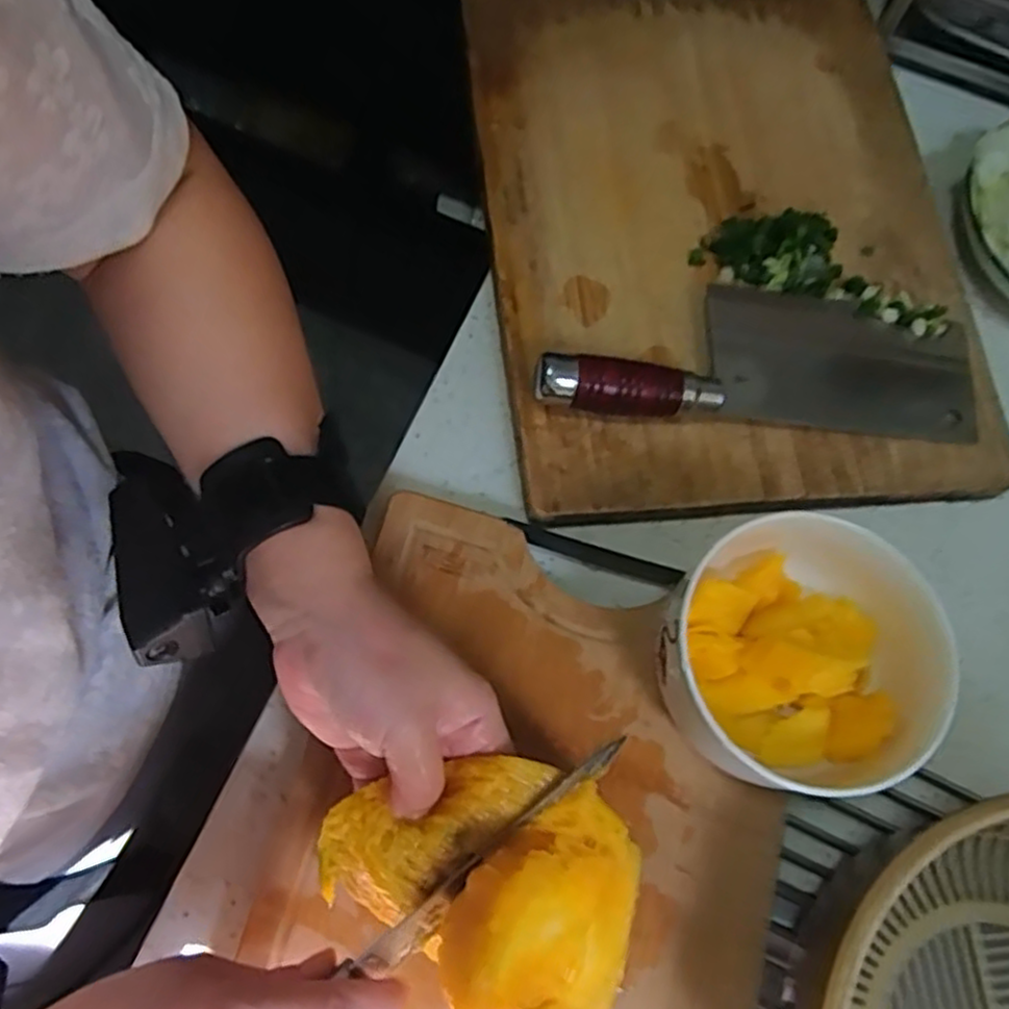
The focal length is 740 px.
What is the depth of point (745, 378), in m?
0.41
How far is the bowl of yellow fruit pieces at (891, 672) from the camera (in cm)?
35.6
